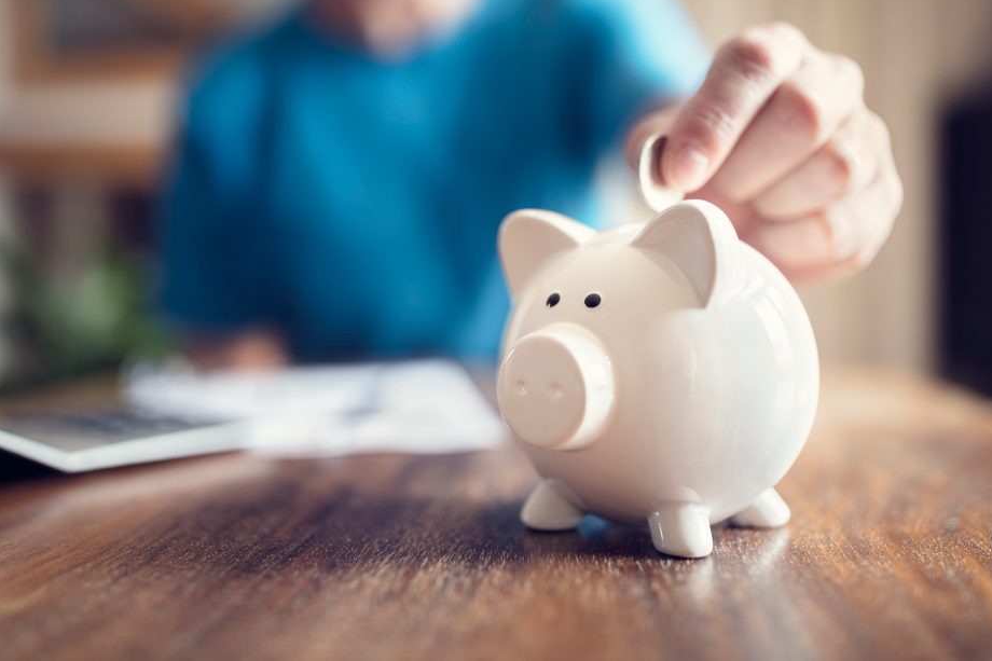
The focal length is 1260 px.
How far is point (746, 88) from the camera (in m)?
0.47
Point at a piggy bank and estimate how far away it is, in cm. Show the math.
Location: (653, 373)
Edges: (558, 214), (743, 525)
Apparent span = sqrt((743 - 558)**2 + (525 - 214)**2) = 362 px
True span ~ 12.2 cm
Depth = focal length * true span / apparent span = 1260 * 12.2 / 362 = 42.5 cm
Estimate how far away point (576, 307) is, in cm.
43.3
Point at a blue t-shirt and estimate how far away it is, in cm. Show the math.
Location: (410, 155)
Edges: (162, 292), (679, 10)
Apparent span = sqrt((679 - 162)**2 + (292 - 10)**2) = 589 px
True span ~ 49.2 cm
Depth = focal length * true span / apparent span = 1260 * 49.2 / 589 = 105.2 cm
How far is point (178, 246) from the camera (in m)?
1.12
